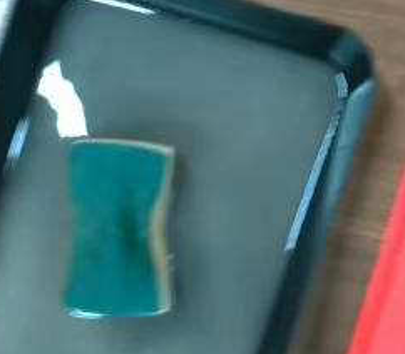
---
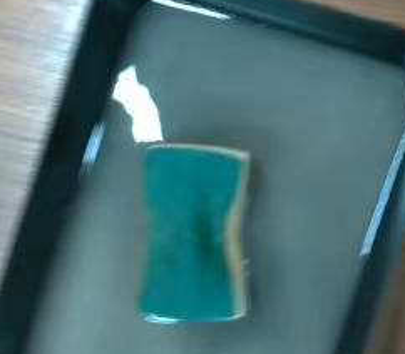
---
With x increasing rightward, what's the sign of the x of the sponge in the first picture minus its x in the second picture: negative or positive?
negative

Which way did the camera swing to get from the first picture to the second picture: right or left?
left

